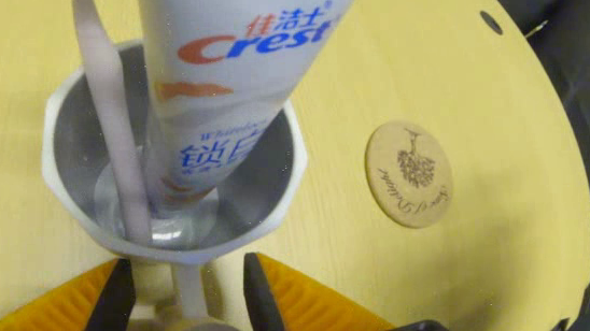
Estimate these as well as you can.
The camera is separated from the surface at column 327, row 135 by 9.9 in.
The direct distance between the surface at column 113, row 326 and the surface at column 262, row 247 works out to 4.5 in.
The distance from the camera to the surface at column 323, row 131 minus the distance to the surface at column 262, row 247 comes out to 1.9 in.
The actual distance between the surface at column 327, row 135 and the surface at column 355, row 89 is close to 2.4 in.
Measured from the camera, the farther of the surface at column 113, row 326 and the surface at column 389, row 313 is the surface at column 389, row 313.
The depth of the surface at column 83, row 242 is 6.3 in.
